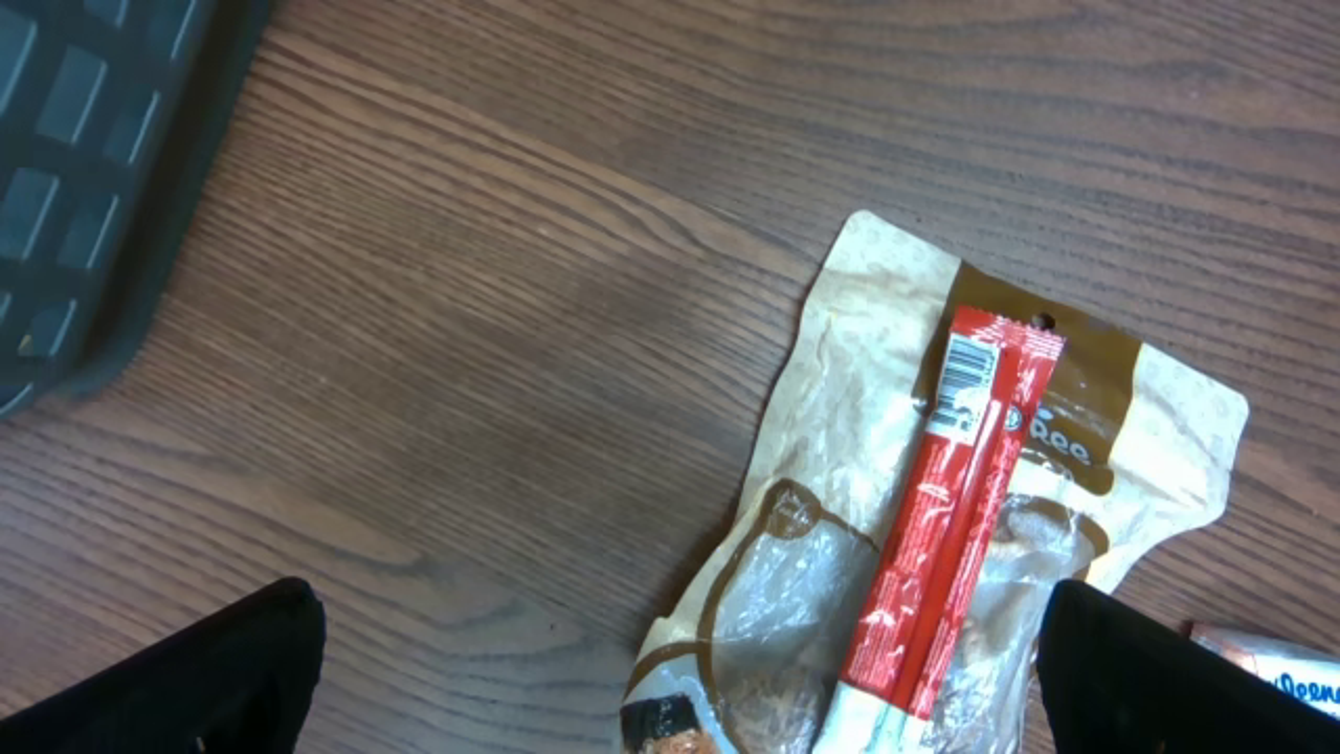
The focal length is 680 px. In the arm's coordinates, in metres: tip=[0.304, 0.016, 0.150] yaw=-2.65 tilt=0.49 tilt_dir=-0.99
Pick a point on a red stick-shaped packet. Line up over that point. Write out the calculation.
Red stick-shaped packet: pixel (1001, 355)
Going straight down, the gripper lands at: (687, 484)
Error right in the picture ≈ 0.097 m
Error up in the picture ≈ 0.046 m
Picture right, in the arm's axes = (cos(yaw), sin(yaw)) = (cos(-2.65), sin(-2.65)) = (-0.882, -0.472)
Picture up, in the arm's axes = (-sin(yaw), cos(yaw)) = (0.472, -0.882)
Move = error right × picture right + error up × picture up = 0.097 × (-0.882, -0.472) + 0.046 × (0.472, -0.882) = (-0.064, -0.086) m
Goal = tip + move = (0.304, 0.016) + (-0.064, -0.086) = (0.240, -0.070) m
Length of the move = √((-0.064)² + (-0.086)²) = 0.107 m
Lined up already (within 0.02 m)? 0.107 ≥ 0.02, so no
